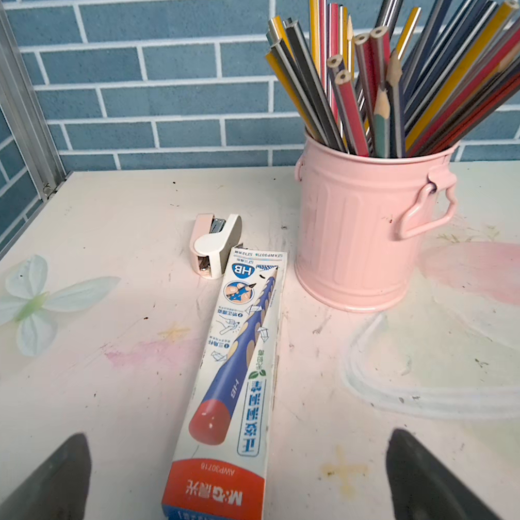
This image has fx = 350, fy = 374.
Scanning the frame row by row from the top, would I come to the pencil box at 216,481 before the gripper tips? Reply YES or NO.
NO
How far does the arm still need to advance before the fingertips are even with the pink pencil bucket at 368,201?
124 millimeters
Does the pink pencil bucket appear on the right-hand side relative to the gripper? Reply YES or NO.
YES
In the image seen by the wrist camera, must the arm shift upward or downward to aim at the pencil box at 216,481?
down
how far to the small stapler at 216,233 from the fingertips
202 millimeters
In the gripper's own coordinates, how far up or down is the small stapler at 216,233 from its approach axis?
38 millimeters down
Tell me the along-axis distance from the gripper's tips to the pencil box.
32 millimeters
